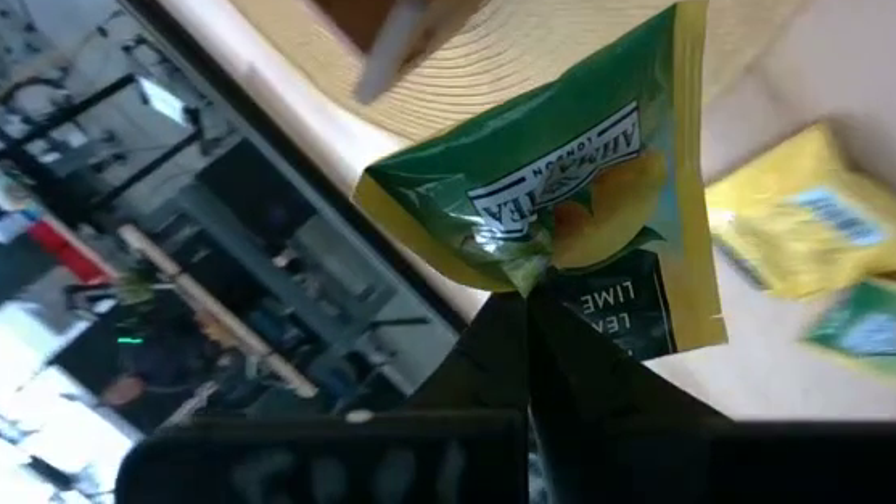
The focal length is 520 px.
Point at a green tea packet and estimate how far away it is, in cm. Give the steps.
Pixel: (544, 197)
Endpoints: (356, 198), (699, 178)
Size in pixels = √((699 − 356)² + (198 − 178)²) = 344 px
Physical size ≈ 6.6 cm
Depth = focal length × physical size ÷ size in pixels = 520 × 6.6 ÷ 344 = 10.0 cm
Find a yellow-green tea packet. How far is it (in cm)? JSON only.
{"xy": [811, 227], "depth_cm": 19.6}
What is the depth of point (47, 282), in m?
2.545
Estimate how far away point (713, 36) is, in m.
0.171
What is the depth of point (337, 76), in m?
0.326
